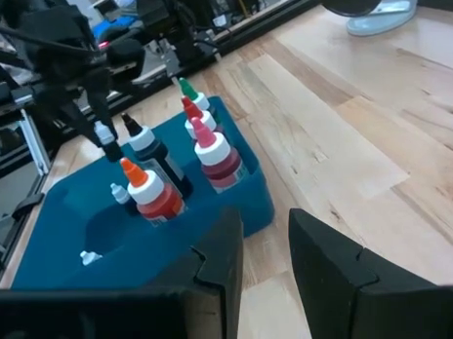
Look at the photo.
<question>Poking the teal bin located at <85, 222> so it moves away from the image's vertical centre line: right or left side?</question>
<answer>right</answer>
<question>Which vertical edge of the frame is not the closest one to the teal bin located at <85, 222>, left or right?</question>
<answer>right</answer>
